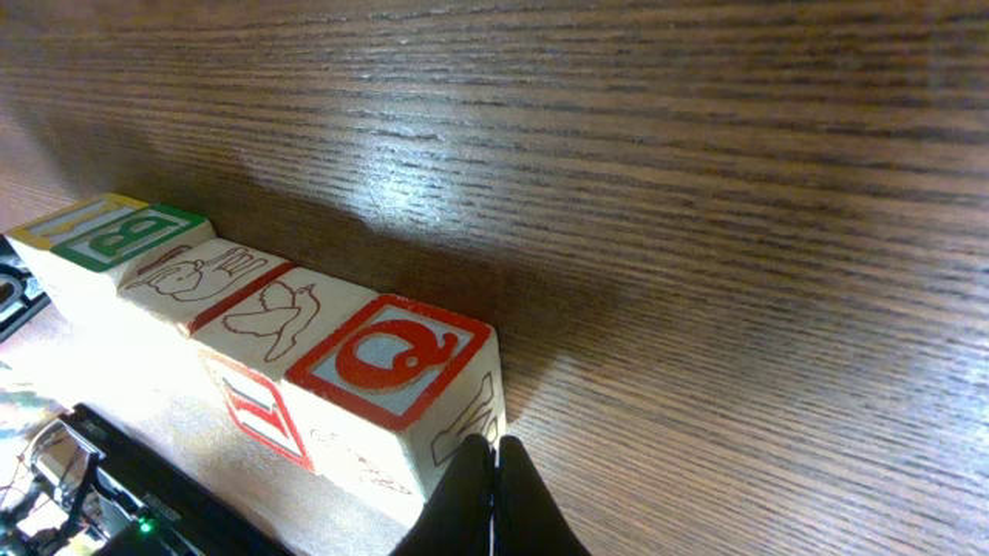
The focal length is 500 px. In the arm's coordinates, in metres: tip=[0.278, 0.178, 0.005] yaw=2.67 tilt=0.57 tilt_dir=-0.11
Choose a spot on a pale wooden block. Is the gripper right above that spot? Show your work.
Pale wooden block: at (393, 388)
Going straight down, the gripper lands at: (528, 405)
Offset right in the image ≈ -0.015 m
Offset up in the image ≈ 0.017 m
Image right, in the arm's axes = (cos(yaw), sin(yaw)) = (cos(2.67), sin(2.67)) = (-0.891, 0.454)
Image up, in the arm's axes = (-sin(yaw), cos(yaw)) = (-0.454, -0.891)
Move = offset right × image right + offset up × image up = -0.015 × (-0.891, 0.454) + 0.017 × (-0.454, -0.891) = (0.006, -0.022) m
New position = tip + move = (0.278, 0.178) + (0.006, -0.022) = (0.284, 0.156) m
Length of the move = √(0.006² + (-0.022)²) = 0.023 m
Lined up (within 0.02 m)? 0.023 ≥ 0.02, so no
